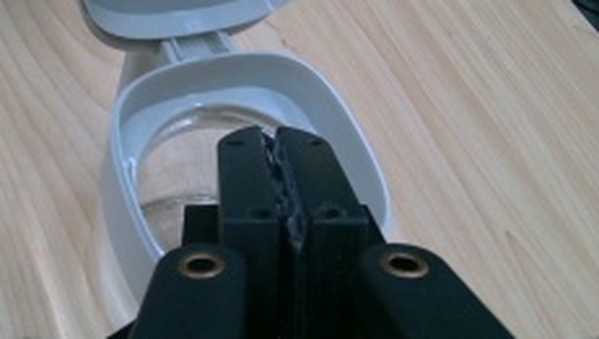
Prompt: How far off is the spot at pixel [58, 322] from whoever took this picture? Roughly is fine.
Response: 9 inches

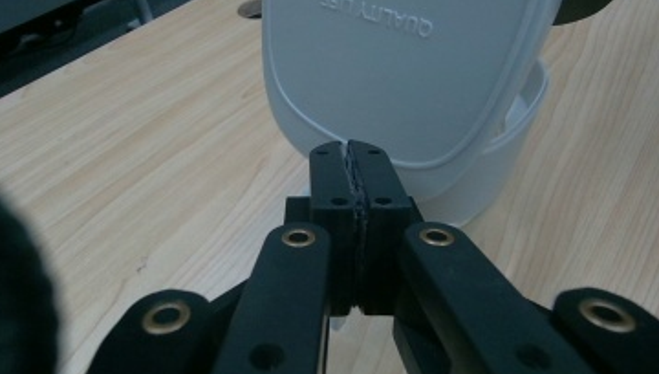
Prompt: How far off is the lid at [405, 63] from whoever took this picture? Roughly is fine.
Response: 5 inches

